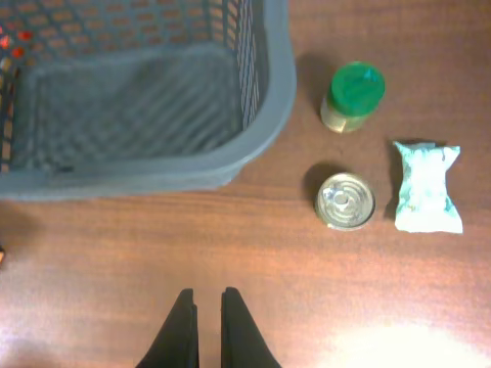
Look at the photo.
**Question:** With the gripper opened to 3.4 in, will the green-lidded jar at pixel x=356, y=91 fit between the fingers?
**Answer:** yes

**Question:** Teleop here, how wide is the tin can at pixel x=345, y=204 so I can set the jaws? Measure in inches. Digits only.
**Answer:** 2.9

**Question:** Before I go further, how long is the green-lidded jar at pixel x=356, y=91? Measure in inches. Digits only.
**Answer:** 3.9

